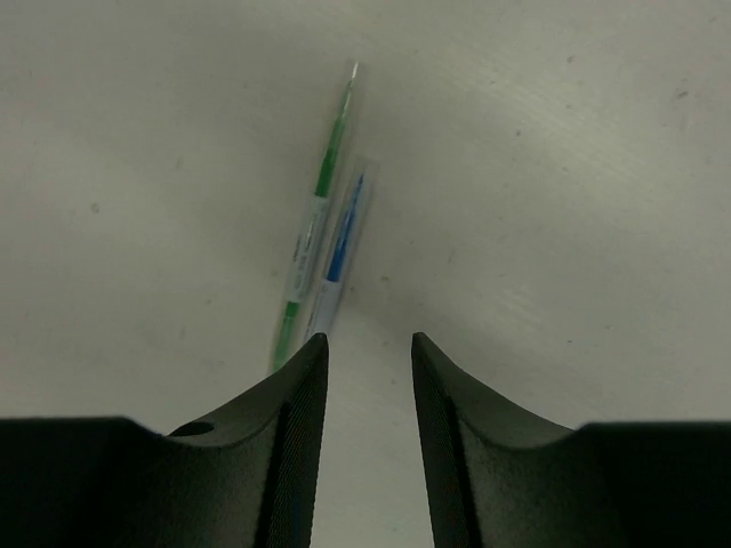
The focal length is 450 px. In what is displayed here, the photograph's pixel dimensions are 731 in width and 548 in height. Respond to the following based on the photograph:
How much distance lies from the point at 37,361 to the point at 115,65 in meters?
0.153

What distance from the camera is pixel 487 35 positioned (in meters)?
0.162

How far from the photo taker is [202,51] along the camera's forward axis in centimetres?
17.2

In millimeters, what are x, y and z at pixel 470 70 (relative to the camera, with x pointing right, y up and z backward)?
(35, 78, -166)

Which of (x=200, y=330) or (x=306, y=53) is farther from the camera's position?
(x=200, y=330)

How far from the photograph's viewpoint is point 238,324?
209mm

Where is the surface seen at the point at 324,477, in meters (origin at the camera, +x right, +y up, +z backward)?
(-0.026, -0.103, -0.233)

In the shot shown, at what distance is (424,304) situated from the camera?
0.648ft

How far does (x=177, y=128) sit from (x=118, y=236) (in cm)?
5.8

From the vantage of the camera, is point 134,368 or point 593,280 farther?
point 134,368

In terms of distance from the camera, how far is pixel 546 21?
0.520 ft

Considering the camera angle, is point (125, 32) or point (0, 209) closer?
point (125, 32)

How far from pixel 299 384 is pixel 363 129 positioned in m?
0.113

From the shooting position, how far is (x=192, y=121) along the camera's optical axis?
181mm

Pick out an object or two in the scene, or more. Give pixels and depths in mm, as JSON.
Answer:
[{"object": "thin green pen", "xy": [315, 217], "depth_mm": 188}, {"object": "thin blue pen", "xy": [343, 246], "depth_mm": 191}]

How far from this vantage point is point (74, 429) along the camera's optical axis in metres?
0.035

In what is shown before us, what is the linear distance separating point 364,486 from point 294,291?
112 millimetres

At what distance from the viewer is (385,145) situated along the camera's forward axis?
177 millimetres
